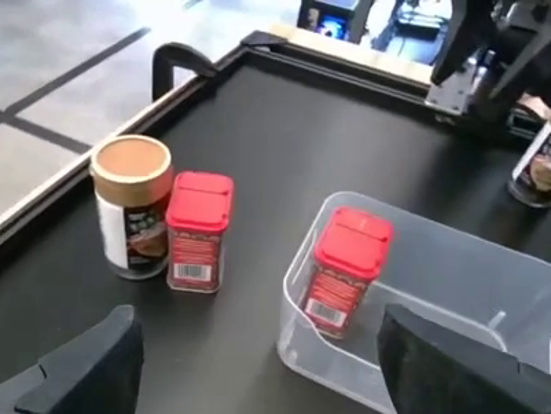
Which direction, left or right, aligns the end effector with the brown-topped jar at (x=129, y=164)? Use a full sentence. To bring the tool in line with the brown-topped jar at (x=129, y=164), nudge it left.
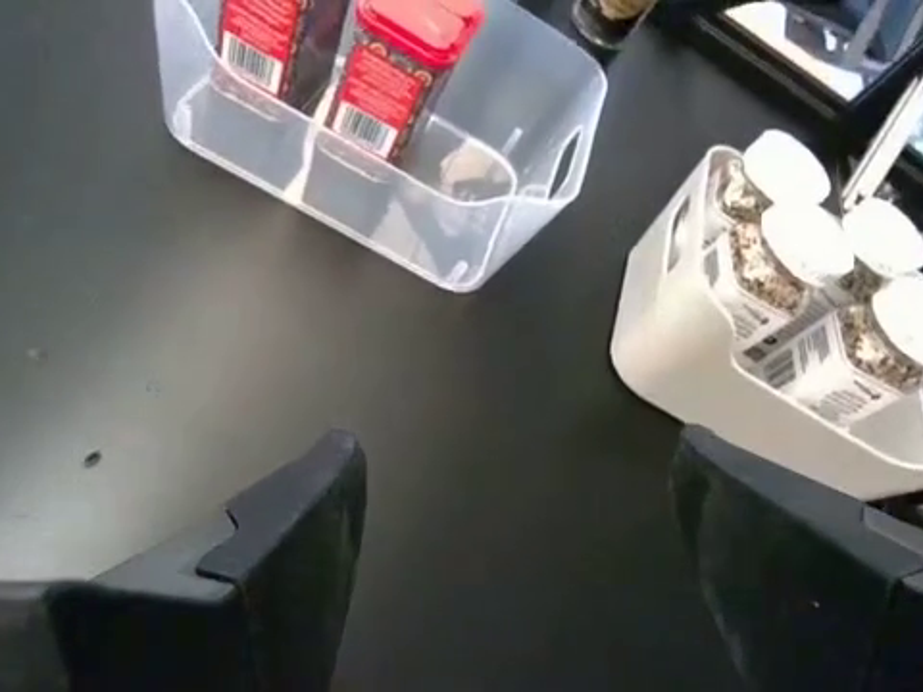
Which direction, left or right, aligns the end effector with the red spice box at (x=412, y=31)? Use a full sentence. To bring the tool in line with the red spice box at (x=412, y=31), nudge it left.
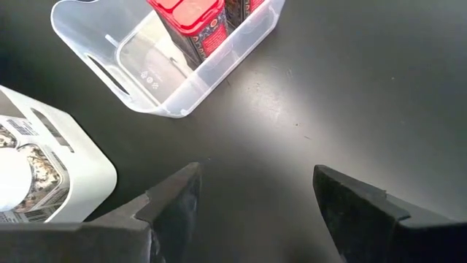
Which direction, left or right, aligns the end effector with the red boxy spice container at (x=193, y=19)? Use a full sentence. To bring the tool in line with the red boxy spice container at (x=193, y=19), nudge it left.
